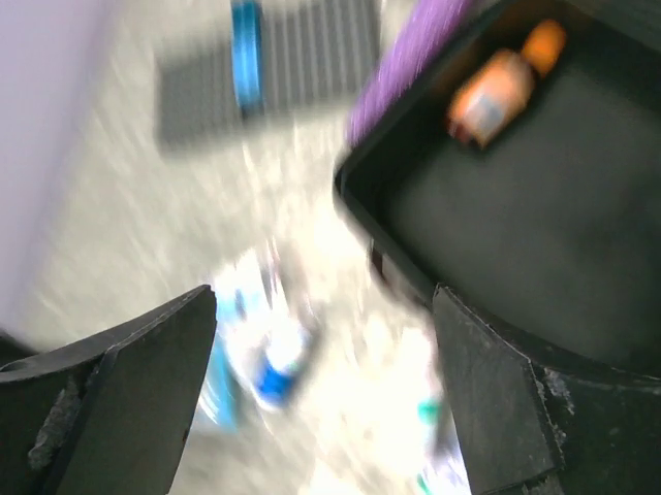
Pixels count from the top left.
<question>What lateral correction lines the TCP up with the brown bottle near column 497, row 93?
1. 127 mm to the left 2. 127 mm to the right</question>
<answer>2. 127 mm to the right</answer>
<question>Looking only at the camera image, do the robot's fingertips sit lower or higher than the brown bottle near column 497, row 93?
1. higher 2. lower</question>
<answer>2. lower</answer>
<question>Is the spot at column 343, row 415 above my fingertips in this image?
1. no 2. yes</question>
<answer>1. no</answer>
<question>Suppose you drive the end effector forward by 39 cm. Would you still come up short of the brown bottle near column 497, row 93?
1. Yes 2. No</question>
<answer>2. No</answer>
